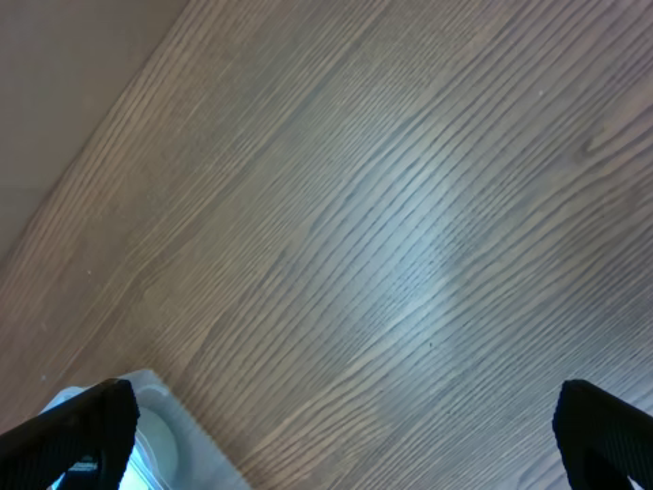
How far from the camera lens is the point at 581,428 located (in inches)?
3.27

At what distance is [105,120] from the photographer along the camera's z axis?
0.491 meters

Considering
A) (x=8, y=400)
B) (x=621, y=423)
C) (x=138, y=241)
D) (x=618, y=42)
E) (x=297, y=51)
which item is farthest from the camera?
(x=8, y=400)

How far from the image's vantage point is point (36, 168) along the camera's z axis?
18.97 inches

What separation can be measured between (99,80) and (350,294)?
333 mm

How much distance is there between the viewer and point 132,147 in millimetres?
481

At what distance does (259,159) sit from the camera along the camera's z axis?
432 millimetres

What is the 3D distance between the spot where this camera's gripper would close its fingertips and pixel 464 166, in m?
0.314

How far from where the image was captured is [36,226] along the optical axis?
20.96 inches

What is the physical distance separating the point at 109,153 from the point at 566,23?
461 millimetres

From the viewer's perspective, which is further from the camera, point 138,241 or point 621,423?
point 138,241

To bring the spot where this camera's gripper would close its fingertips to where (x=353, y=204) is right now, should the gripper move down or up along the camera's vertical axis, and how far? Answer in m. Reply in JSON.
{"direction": "up", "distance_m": 0.071}

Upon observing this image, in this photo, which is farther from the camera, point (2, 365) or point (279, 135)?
point (2, 365)

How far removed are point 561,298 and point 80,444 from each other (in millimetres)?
358

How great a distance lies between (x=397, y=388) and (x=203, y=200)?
0.868 ft

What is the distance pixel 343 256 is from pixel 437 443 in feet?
0.609

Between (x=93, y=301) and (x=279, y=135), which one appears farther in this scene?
(x=93, y=301)

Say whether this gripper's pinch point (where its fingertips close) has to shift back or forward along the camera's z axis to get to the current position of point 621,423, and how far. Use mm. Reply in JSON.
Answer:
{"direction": "back", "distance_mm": 23}

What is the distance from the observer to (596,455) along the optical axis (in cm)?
7.9

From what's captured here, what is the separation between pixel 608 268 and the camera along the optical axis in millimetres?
337

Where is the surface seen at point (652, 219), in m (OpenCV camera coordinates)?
(0.248, -0.019, 0.326)

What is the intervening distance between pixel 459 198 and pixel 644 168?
0.454ft

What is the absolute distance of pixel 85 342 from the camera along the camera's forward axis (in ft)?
1.690

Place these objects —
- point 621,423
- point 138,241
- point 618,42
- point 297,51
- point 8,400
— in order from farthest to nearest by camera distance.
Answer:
point 8,400, point 138,241, point 297,51, point 618,42, point 621,423

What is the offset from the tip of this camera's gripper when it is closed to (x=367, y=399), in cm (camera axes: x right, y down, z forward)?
(3.6, 10.8, 31.2)

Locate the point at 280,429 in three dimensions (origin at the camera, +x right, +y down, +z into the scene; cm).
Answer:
(-4.5, 18.2, 43.7)

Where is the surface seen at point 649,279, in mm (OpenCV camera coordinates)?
(248, 27, 329)
